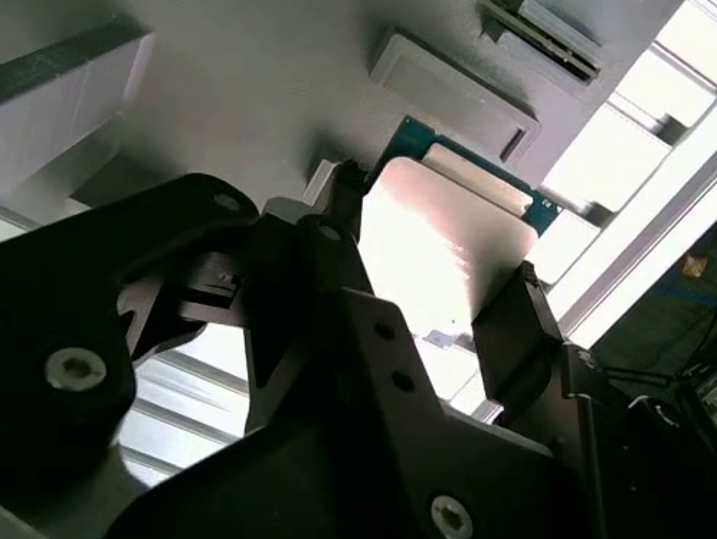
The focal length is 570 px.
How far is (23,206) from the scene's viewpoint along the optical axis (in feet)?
0.752

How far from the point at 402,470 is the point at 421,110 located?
149 mm

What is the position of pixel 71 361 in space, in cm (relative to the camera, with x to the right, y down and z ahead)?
(-3.5, 1.1, 6.9)

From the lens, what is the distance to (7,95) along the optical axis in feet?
0.414

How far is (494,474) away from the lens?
79 mm

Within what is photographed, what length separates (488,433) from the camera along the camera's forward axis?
0.089 m

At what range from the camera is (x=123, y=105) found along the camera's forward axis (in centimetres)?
20.2

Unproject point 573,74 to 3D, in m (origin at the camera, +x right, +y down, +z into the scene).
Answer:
(0.063, -0.057, 0.166)

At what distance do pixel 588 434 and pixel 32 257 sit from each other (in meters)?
0.089

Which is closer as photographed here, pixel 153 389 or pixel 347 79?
pixel 347 79

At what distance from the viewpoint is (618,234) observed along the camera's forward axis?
0.225 meters

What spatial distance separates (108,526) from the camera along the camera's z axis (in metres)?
0.061

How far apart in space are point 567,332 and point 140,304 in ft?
0.670

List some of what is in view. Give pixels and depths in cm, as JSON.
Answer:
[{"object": "cpu", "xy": [447, 248], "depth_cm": 14.6}]

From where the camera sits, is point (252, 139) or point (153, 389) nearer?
point (252, 139)

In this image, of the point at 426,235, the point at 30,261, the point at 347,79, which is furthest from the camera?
the point at 347,79

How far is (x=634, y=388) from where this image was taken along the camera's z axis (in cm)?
131.6

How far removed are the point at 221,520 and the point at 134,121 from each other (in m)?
0.178
